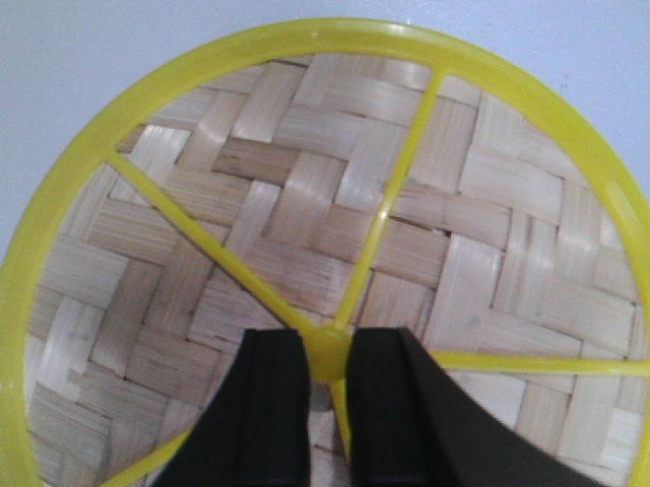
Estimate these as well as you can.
**Question:** Which of the two, the surface at (321, 385) or the surface at (364, 74), is further from the camera?
**Answer:** The surface at (364, 74) lies farther out.

**Question:** How far away does the surface at (93, 211) sit from the point where this was shot (centimetres)?
**Answer:** Its depth is about 15.8cm.

**Question:** the surface at (215, 148) vs the surface at (500, 53), which is further away
**Answer:** My answer is the surface at (500, 53).

**Question:** Give the depth of the surface at (267, 248) relative to the camera. (Unit: centimetres)
**Answer:** I'd say 14.8cm.

